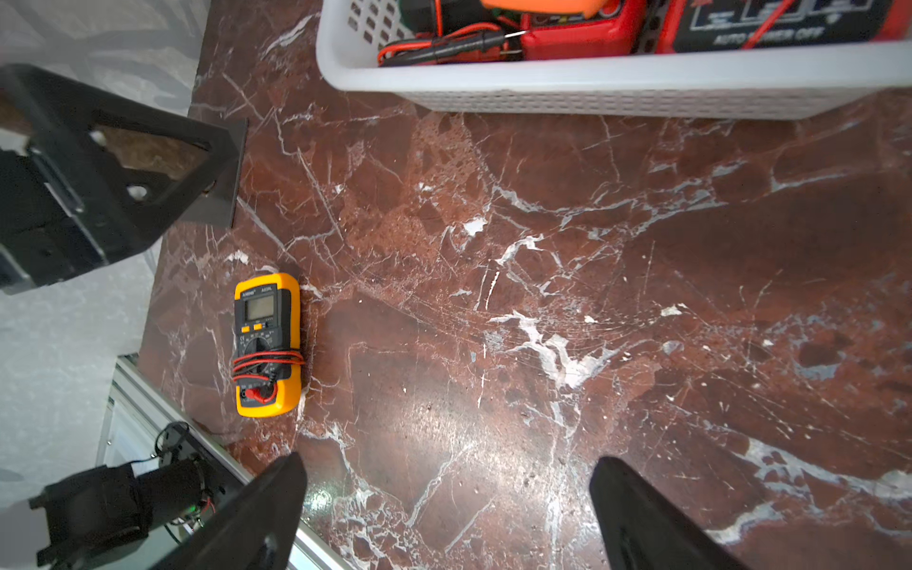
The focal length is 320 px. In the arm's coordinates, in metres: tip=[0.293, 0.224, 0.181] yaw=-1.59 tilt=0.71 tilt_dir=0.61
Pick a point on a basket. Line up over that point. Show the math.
Basket: pixel (780, 81)
Where the gripper would land: (548, 376)
Error right in the picture ≈ 0.105 m
Error up in the picture ≈ 0.125 m
Picture right, in the arm's axes = (cos(yaw), sin(yaw)) = (cos(-1.59), sin(-1.59)) = (-0.019, -1.000)
Picture up, in the arm's axes = (-sin(yaw), cos(yaw)) = (1.000, -0.019)
Move = error right · picture right + error up · picture up = 0.105 · (-0.019, -1.000) + 0.125 · (1.000, -0.019) = (0.123, -0.107) m
Target = tip + move = (0.293, 0.224) + (0.123, -0.107) = (0.416, 0.117) m
Length of the move = √(0.123² + (-0.107)²) = 0.163 m
Lined up before the move (within 0.02 m)? 0.163 ≥ 0.02, so no
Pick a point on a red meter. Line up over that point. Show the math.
Red meter: pixel (558, 36)
Where the gripper would land: (548, 376)
Error right in the picture ≈ 0.021 m
Error up in the picture ≈ 0.212 m
Picture right, in the arm's axes = (cos(yaw), sin(yaw)) = (cos(-1.59), sin(-1.59)) = (-0.019, -1.000)
Picture up, in the arm's axes = (-sin(yaw), cos(yaw)) = (1.000, -0.019)
Move = error right · picture right + error up · picture up = 0.021 · (-0.019, -1.000) + 0.212 · (1.000, -0.019) = (0.212, -0.025) m
Target = tip + move = (0.293, 0.224) + (0.212, -0.025) = (0.505, 0.199) m
Length of the move = √(0.212² + (-0.025)²) = 0.213 m
Lined up before the move (within 0.02 m)? 0.213 ≥ 0.02, so no
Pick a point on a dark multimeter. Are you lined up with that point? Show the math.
Dark multimeter: pixel (267, 363)
Where the gripper would land: (548, 376)
Error right in the picture ≈ -0.279 m
Error up in the picture ≈ -0.002 m
Picture right, in the arm's axes = (cos(yaw), sin(yaw)) = (cos(-1.59), sin(-1.59)) = (-0.019, -1.000)
Picture up, in the arm's axes = (-sin(yaw), cos(yaw)) = (1.000, -0.019)
Move = error right · picture right + error up · picture up = -0.279 · (-0.019, -1.000) + (-0.002) · (1.000, -0.019) = (0.003, 0.279) m
Target = tip + move = (0.293, 0.224) + (0.003, 0.279) = (0.296, 0.503) m
Length of the move = √(0.003² + 0.279²) = 0.279 m
Lined up (within 0.02 m)? 0.279 ≥ 0.02, so no
